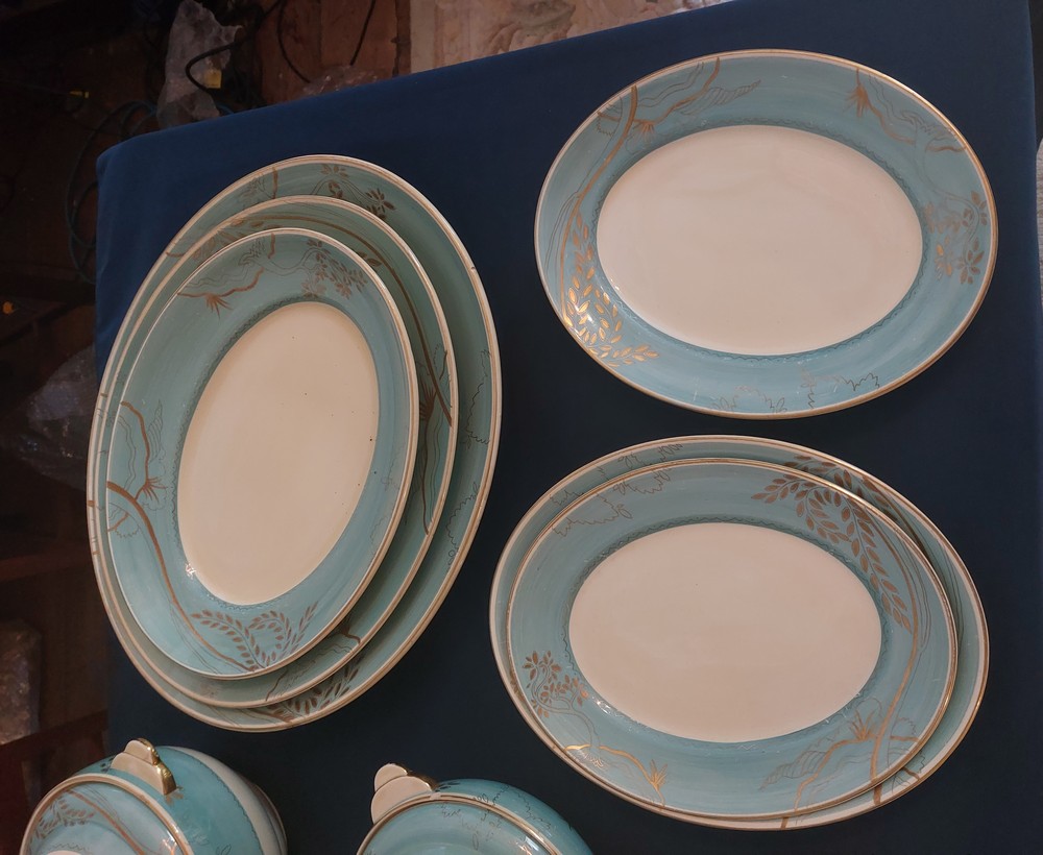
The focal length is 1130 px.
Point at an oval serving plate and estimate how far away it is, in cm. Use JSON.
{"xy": [467, 447], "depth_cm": 73.9}
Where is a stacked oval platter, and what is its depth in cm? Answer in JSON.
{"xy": [292, 444], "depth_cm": 80.9}
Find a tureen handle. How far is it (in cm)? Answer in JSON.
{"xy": [145, 765], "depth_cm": 77.0}
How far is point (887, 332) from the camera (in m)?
0.691
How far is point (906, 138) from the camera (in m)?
0.683
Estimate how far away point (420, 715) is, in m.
0.794
